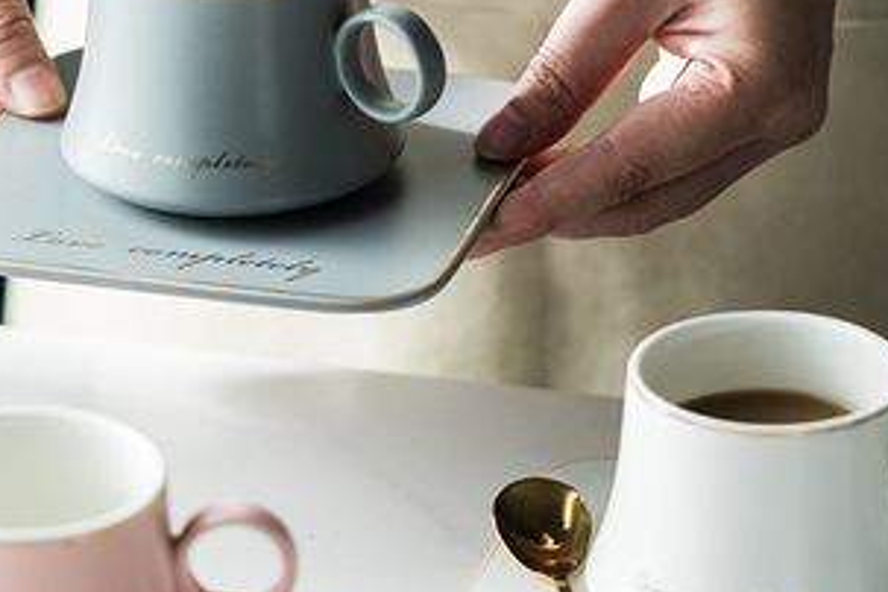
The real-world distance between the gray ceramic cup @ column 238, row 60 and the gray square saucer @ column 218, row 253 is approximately 5.5 cm.
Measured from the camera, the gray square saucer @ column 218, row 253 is 85.5 cm away.
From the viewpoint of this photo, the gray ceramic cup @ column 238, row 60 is 85.7 cm away.
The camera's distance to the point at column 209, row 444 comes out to 92.5 cm.
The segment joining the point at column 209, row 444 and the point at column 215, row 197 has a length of 9.4 cm.
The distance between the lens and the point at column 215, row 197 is 86.5 cm.
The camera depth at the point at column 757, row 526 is 76.4 cm.
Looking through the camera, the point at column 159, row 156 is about 86.7 cm away.
